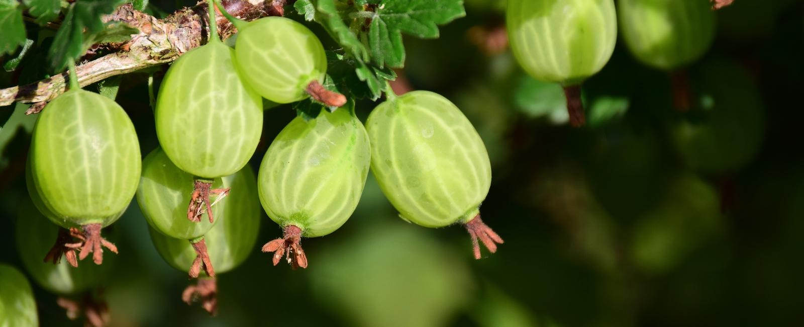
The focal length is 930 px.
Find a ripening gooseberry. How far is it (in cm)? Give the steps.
Position in the image: (84, 165)
Edge pixels: (74, 73), (96, 263)
Size in the image = √((96 − 74)² + (263 − 73)²) = 191 px
Actual size ≈ 2.6 cm
Depth = focal length × actual size ÷ size in the image = 930 × 2.6 ÷ 191 = 12.7 cm
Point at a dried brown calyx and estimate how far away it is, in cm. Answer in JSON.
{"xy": [89, 242], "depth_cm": 13.0}
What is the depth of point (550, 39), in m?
0.14
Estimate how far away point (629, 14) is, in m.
0.16
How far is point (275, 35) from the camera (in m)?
0.13
